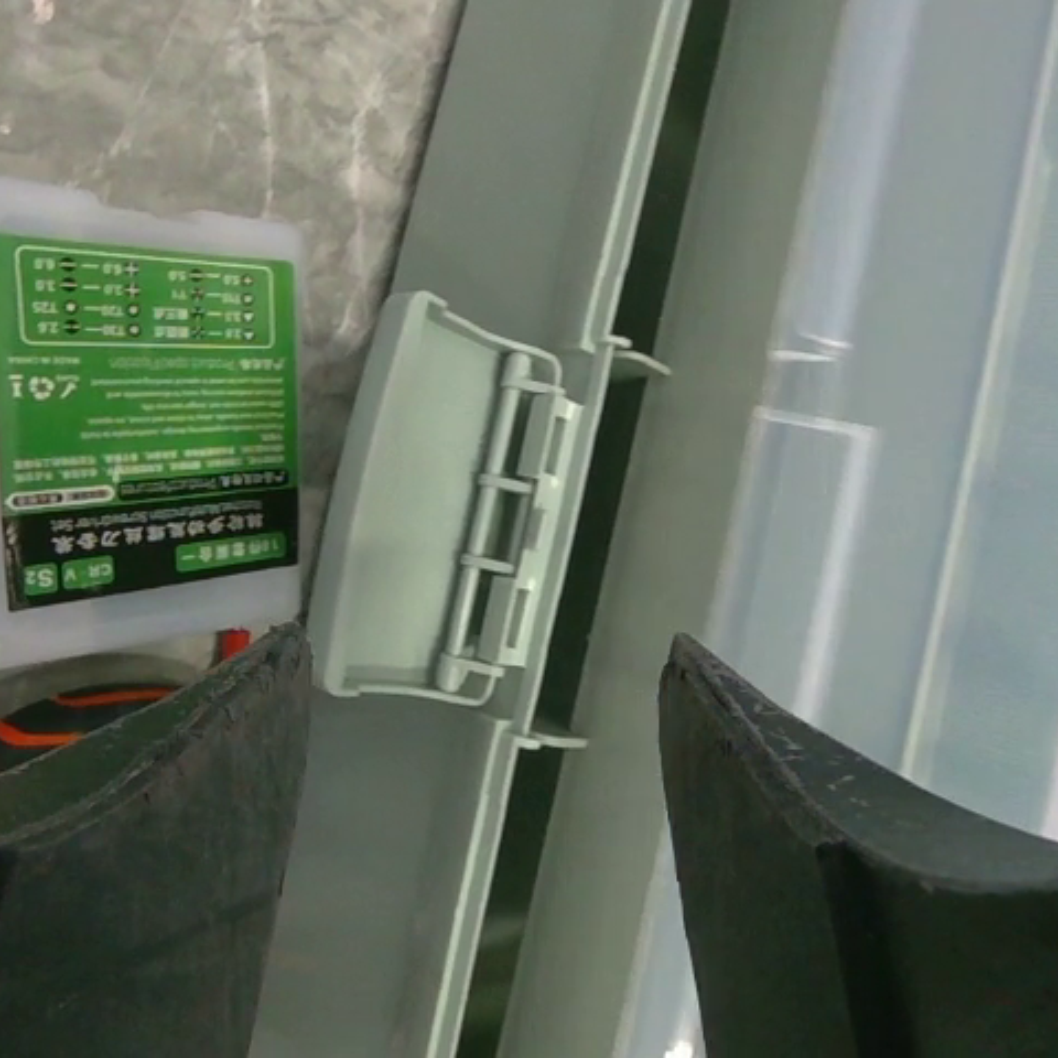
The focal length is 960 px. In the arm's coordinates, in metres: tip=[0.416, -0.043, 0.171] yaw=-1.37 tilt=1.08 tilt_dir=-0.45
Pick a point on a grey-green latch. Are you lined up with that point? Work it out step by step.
Grey-green latch: at (455, 519)
Where the gripper would land if lowered straight down: (137, 569)
Gap right in the image ~ 0.052 m
Gap up in the image ~ 0.013 m
Image right, in the arm's axes = (cos(yaw), sin(yaw)) = (cos(-1.37), sin(-1.37)) = (0.199, -0.980)
Image up, in the arm's axes = (-sin(yaw), cos(yaw)) = (0.980, 0.199)
Move = gap right * image right + gap up * image up = 0.052 * (0.199, -0.980) + 0.013 * (0.980, 0.199) = (0.023, -0.048) m
Target = tip + move = (0.416, -0.043) + (0.023, -0.048) = (0.439, -0.091) m
Distance to move = sqrt(0.023**2 + (-0.048)**2) = 0.053 m
Lined up (within 0.02 m)? 0.053 >= 0.02, so no
